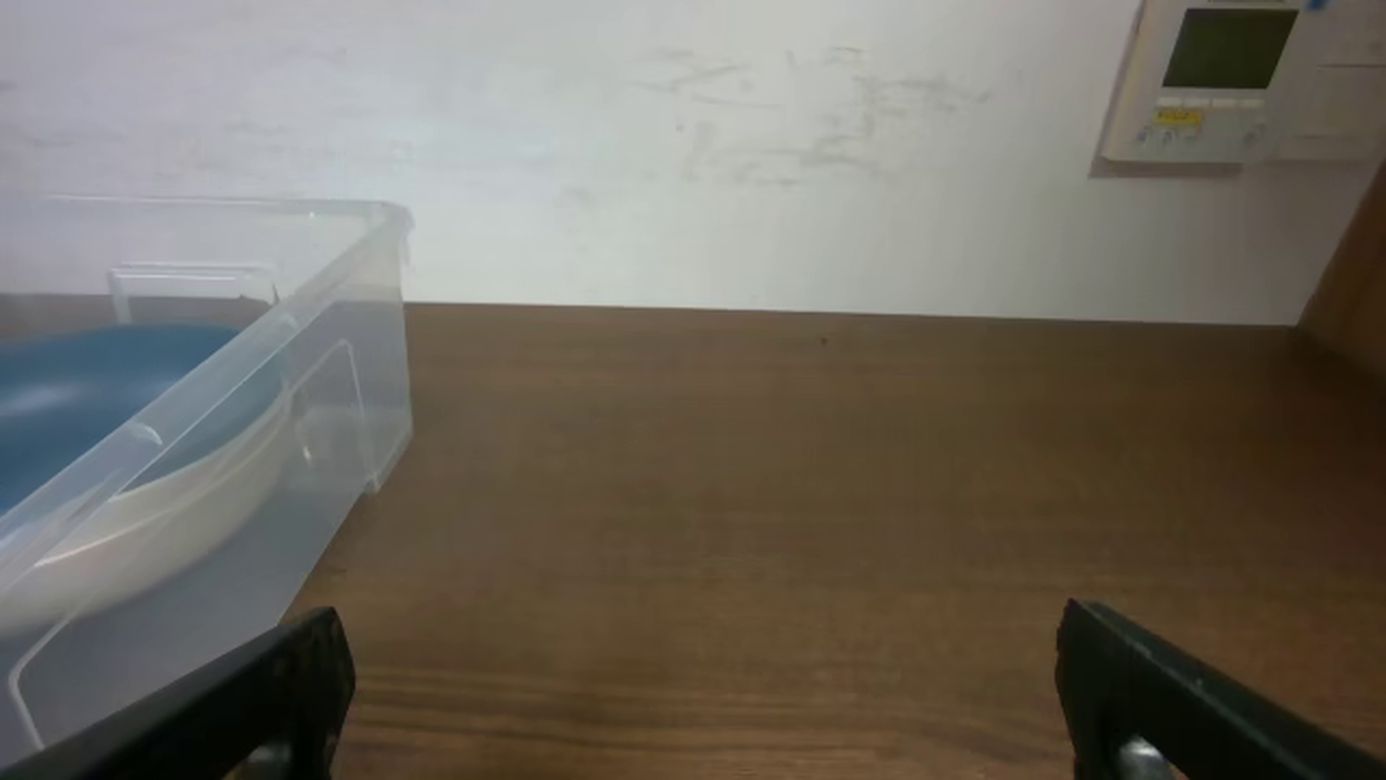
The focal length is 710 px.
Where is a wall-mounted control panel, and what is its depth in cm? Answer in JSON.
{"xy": [1241, 81], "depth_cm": 50.6}
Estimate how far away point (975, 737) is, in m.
0.271
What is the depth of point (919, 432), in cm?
46.4
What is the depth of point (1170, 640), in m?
0.315
